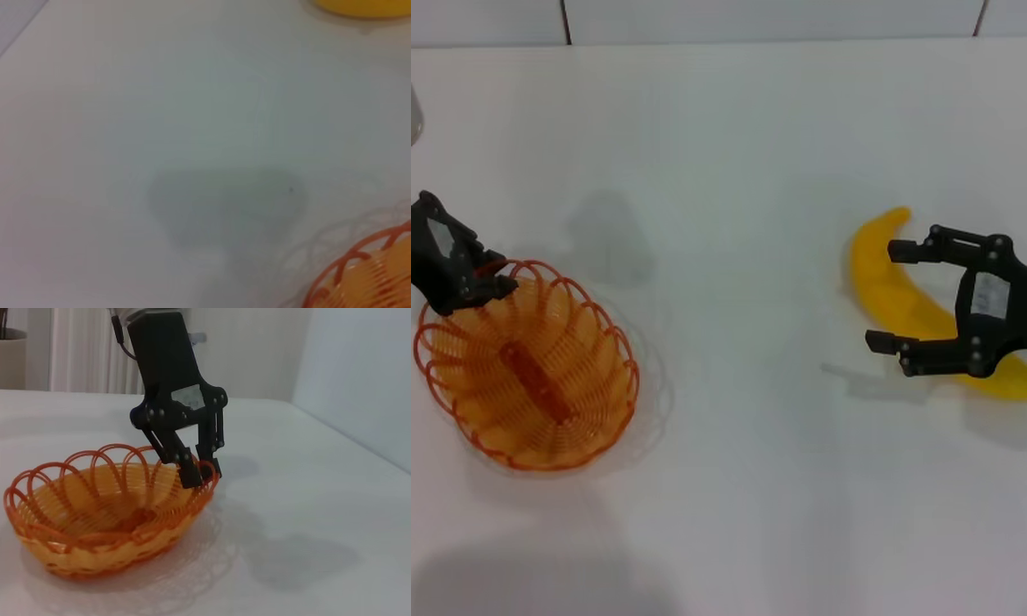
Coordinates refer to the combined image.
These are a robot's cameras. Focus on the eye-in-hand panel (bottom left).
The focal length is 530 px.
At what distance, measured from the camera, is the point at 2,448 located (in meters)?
0.55

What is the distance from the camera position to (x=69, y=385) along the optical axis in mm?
1996

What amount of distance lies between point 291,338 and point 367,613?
3.324 feet

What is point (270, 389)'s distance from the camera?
1401 millimetres

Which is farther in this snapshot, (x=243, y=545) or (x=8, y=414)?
(x=8, y=414)

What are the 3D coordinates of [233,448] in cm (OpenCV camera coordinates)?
(3.4, -1.6, 64.3)

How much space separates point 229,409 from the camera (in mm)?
811

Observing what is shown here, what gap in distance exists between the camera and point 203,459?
0.41 m

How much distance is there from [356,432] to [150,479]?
1.285 feet

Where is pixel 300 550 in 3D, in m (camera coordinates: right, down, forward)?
(0.076, 0.072, 0.433)

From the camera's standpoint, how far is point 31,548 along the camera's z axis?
0.34 metres

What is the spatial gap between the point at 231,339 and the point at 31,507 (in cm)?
134.4

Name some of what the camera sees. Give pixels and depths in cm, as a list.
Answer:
- basket (90,541): 33.1 cm

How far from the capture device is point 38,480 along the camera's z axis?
0.49 m

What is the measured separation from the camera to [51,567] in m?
0.34

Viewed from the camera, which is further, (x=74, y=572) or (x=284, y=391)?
(x=284, y=391)

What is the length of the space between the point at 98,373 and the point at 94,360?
0.177 ft

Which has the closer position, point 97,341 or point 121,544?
point 121,544
